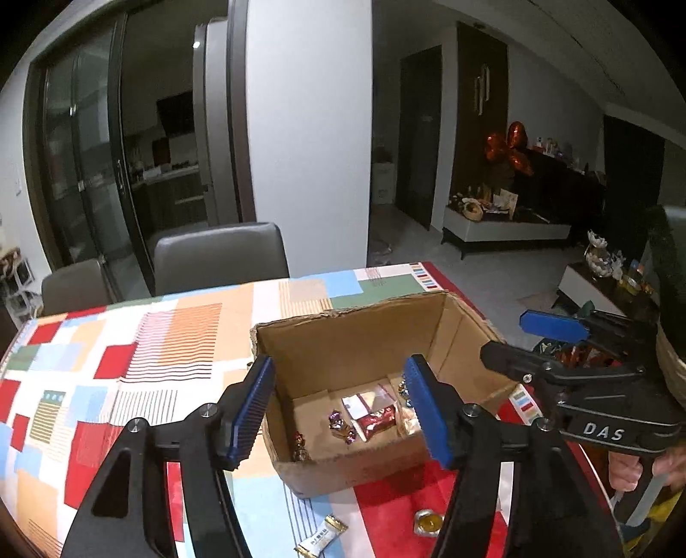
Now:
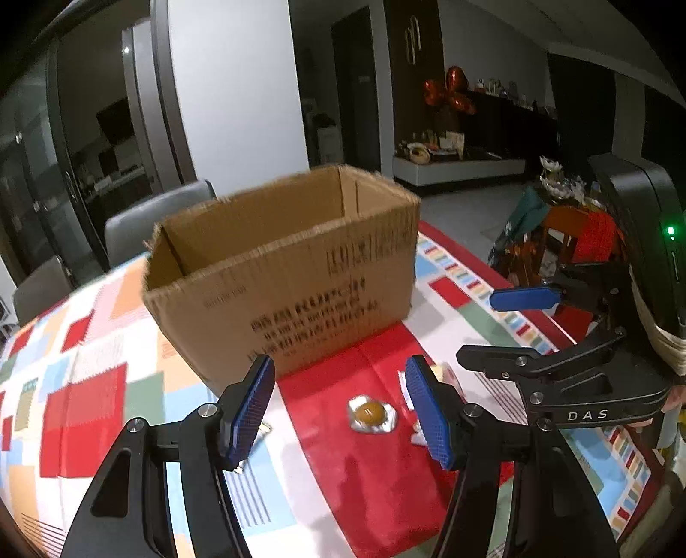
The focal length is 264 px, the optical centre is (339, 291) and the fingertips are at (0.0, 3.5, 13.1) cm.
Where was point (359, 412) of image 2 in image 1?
[422, 520]
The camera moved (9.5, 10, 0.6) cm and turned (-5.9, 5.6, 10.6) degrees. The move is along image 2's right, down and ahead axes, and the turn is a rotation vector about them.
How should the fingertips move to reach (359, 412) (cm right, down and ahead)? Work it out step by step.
Match in image 1: (422, 520)
Lens distortion: too large to triangulate
Depth ~ 21.8 cm
Right of the camera ~ 1.7 cm
Down from the camera ~ 10.7 cm
Offset = (right, down, depth) - fingertips = (1.7, 10.7, 21.8) - (0.0, 3.5, 13.1) = (1.7, 7.2, 8.7) cm
Would the fingertips close on that exact spot? no
